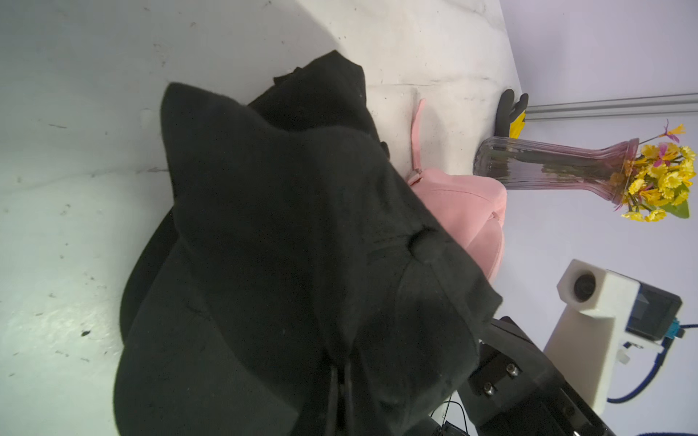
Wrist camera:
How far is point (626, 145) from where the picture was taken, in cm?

37

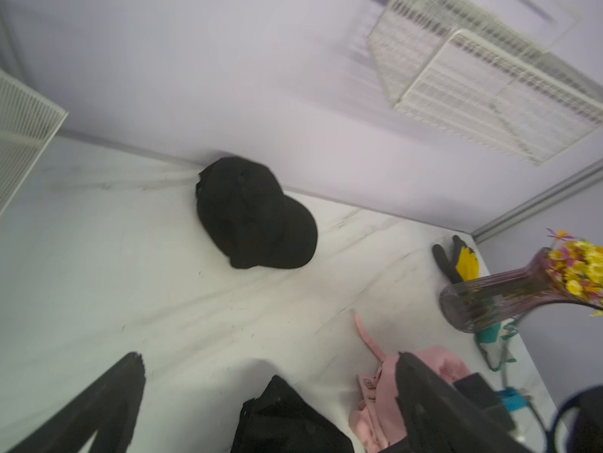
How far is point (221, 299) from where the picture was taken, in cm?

41

